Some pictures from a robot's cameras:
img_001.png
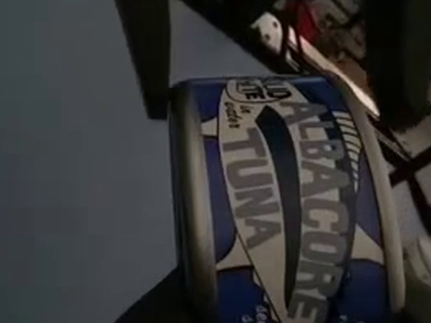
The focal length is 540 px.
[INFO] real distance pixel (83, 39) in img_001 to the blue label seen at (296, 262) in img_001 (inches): 12.5
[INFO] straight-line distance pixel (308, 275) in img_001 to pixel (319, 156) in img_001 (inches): 0.7
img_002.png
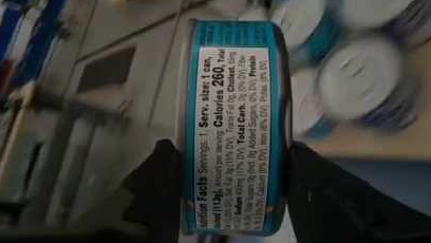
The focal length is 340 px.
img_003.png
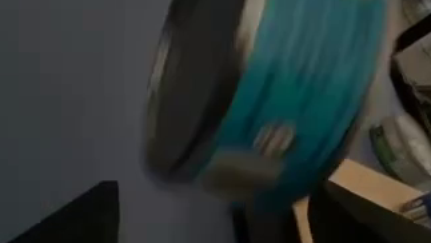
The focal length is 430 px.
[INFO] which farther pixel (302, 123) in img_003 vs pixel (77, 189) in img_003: pixel (77, 189) in img_003
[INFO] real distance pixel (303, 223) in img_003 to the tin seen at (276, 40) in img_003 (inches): 7.1
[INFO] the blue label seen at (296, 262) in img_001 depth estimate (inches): 3.0
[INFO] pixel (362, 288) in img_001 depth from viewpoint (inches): 3.0
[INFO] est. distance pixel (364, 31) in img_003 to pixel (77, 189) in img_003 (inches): 6.3
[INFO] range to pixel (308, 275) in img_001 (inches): 3.0
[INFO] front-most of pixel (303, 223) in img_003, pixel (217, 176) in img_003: pixel (217, 176) in img_003
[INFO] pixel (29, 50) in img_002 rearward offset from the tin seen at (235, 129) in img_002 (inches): 178.0
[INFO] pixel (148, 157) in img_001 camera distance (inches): 13.3
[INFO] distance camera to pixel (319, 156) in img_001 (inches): 3.2
